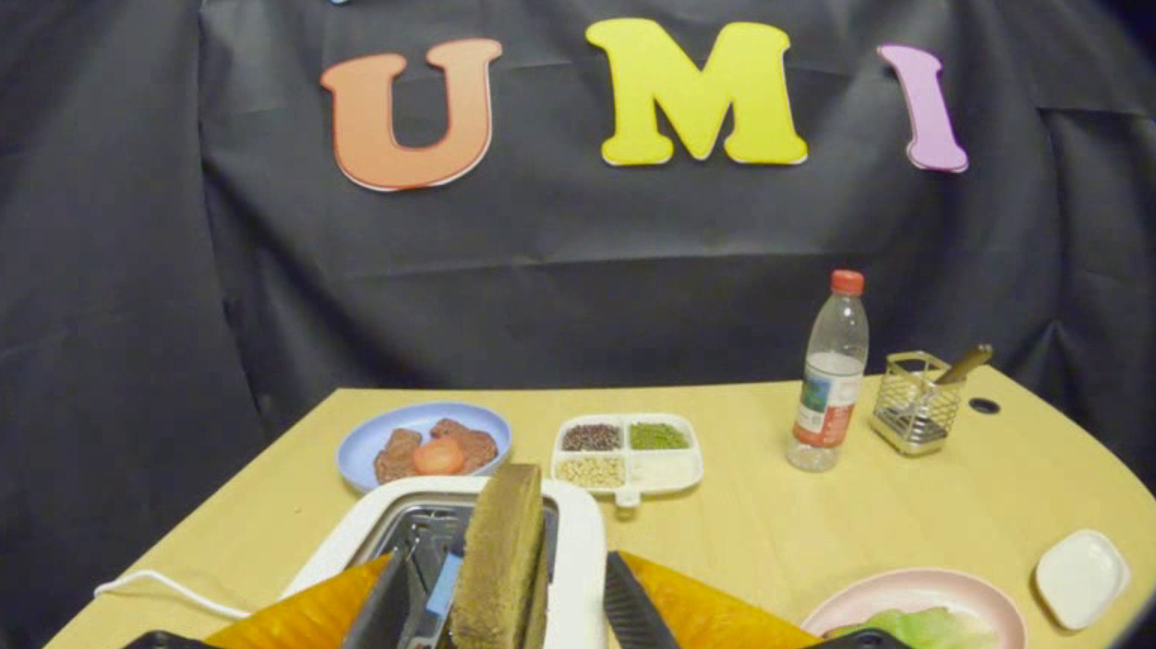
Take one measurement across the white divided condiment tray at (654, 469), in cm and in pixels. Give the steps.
True span ≈ 16.1 cm
Opposite edges: (552, 454), (701, 454)
Span in the image = 701 − 552 = 149 px
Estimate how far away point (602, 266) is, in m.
0.77
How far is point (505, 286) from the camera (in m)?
0.79
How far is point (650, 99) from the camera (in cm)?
68.6
